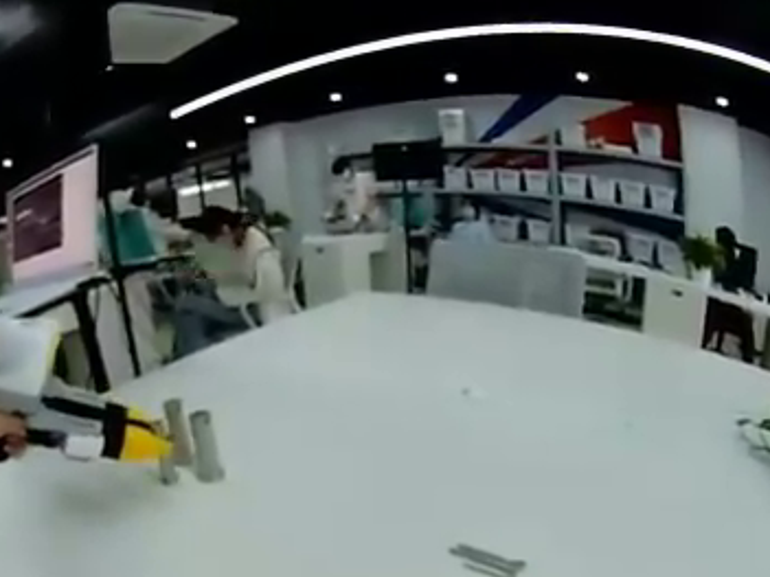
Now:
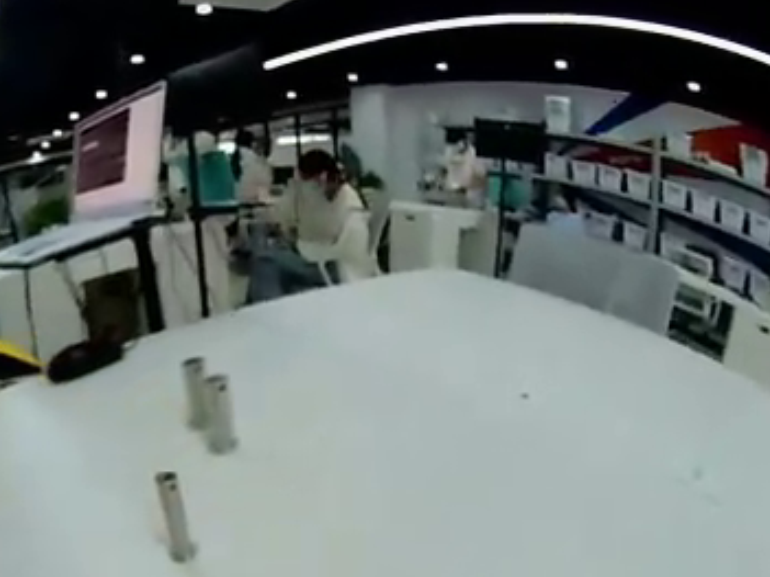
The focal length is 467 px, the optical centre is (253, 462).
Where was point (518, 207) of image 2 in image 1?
[423, 223]
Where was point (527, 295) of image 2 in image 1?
[451, 304]
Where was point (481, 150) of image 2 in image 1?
[382, 174]
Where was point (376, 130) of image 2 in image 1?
[277, 169]
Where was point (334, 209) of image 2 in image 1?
[245, 253]
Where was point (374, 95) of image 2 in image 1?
[272, 134]
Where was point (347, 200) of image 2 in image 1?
[256, 242]
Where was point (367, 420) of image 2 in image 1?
[332, 434]
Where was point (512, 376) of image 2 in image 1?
[449, 377]
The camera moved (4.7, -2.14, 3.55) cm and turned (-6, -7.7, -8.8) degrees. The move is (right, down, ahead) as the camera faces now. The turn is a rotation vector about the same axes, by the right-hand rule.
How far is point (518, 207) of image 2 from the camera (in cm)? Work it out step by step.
Same point in image 1: (423, 223)
Lens distortion: too large to triangulate
Depth ~ 312.2 cm
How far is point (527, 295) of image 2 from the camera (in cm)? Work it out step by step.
Same point in image 1: (451, 304)
Lens distortion: too large to triangulate
Depth ~ 83.7 cm
